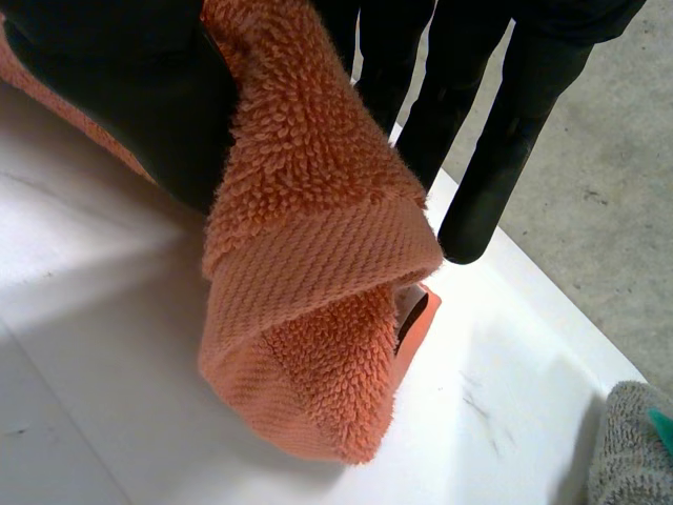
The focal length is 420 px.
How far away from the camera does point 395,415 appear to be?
7.00 inches

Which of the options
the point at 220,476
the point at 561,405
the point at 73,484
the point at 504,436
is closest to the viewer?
the point at 73,484

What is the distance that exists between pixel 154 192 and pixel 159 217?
0.015 meters

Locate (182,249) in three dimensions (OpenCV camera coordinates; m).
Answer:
(-0.060, 0.000, 0.164)

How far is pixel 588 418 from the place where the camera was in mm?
301

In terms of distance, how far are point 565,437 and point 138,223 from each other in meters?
0.275

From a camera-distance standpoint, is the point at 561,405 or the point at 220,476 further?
the point at 561,405

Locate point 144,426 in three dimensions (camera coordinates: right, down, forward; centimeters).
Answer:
(-5.1, 4.8, 11.1)

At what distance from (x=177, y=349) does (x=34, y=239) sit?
0.056 m

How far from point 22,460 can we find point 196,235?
100 millimetres

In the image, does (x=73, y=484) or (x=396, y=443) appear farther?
(x=396, y=443)

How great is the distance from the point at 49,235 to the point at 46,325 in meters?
0.035

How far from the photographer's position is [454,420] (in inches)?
7.89

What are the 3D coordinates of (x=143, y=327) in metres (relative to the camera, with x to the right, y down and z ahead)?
(-0.060, 0.025, 0.131)

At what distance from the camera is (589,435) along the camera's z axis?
0.925 feet

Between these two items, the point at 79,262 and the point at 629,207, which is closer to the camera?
the point at 79,262

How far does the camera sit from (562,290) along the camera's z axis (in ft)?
1.817

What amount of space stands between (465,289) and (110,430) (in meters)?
0.271

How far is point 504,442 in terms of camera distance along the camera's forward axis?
0.213 meters

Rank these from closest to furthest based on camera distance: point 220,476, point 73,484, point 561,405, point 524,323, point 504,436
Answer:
point 73,484 → point 220,476 → point 504,436 → point 561,405 → point 524,323

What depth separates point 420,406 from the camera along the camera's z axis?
192 mm

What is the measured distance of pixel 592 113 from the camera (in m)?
0.489

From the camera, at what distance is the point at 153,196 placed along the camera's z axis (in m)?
0.176
